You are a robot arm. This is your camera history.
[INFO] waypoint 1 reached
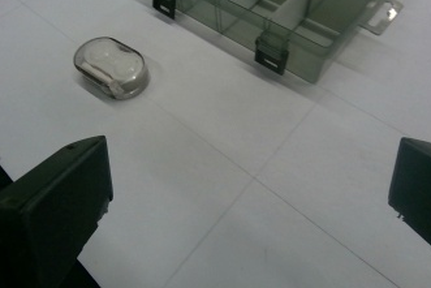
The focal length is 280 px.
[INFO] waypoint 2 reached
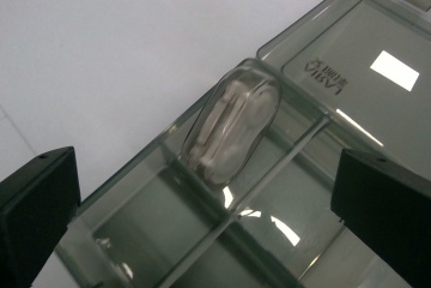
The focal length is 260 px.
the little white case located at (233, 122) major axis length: 0.06 m
